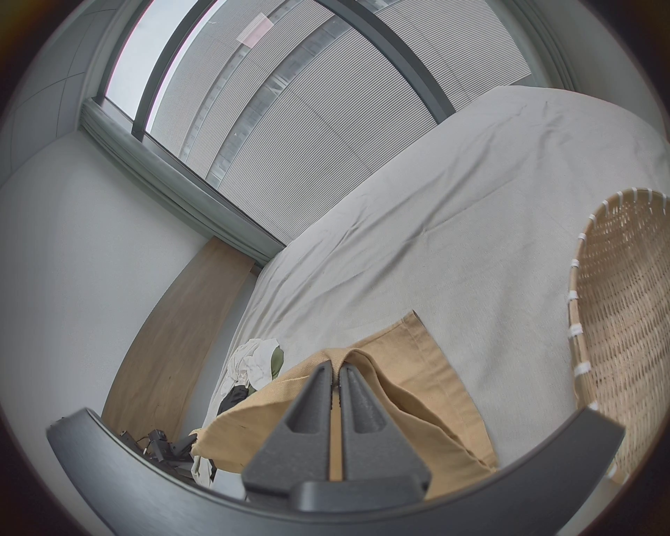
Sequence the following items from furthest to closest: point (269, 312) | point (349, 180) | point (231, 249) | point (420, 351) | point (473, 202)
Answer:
point (231, 249) → point (349, 180) → point (269, 312) → point (473, 202) → point (420, 351)

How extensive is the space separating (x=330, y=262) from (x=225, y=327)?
89.5 centimetres

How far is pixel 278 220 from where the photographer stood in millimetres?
1246

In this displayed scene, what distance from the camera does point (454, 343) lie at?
0.196 m

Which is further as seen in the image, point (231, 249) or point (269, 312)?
point (231, 249)

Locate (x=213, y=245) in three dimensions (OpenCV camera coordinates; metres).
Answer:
(-0.896, -0.174, 1.184)

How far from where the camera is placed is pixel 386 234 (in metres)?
0.449

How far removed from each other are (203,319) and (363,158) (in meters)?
1.326

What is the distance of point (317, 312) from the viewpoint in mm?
475

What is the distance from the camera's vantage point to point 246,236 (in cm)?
120.9

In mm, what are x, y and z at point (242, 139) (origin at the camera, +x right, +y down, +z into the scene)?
(-563, -795, 888)

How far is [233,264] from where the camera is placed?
4.028 feet

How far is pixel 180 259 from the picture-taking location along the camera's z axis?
3.324ft

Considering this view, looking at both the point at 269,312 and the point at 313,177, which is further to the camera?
the point at 313,177

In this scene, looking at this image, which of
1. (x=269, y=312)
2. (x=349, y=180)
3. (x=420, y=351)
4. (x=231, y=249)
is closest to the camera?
(x=420, y=351)

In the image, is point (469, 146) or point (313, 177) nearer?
point (469, 146)

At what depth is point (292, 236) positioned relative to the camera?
1.308m

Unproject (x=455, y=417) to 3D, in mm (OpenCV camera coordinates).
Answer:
(135, 165, 139)

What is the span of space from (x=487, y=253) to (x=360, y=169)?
0.944 meters

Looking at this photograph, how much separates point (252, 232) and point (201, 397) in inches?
42.46

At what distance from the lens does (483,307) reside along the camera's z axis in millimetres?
191

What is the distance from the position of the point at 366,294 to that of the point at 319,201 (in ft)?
2.993

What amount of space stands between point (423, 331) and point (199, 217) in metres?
1.444
